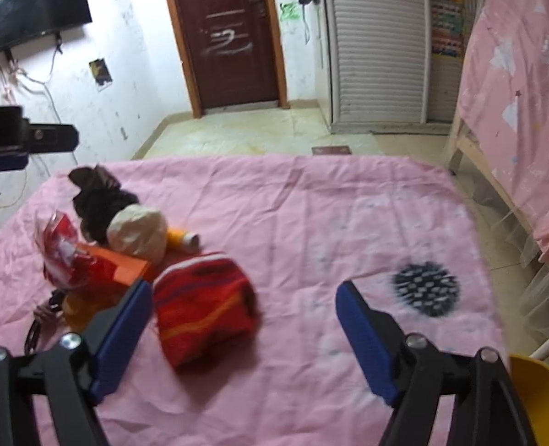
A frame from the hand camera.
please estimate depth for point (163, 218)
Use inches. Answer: 8
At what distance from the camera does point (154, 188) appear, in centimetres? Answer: 29
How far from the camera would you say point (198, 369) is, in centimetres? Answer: 15
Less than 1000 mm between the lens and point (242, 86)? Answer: No.
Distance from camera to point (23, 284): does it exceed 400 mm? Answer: No.
